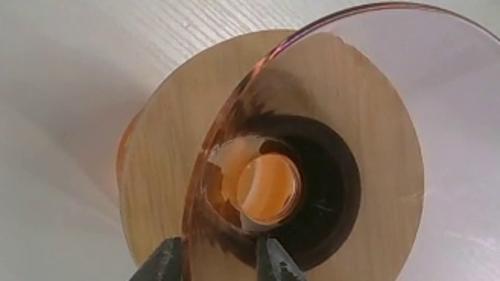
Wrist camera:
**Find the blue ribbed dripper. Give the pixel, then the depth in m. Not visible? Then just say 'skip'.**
skip

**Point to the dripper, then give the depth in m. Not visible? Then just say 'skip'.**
(389, 158), 0.210 meters

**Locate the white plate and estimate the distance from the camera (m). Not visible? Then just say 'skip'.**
skip

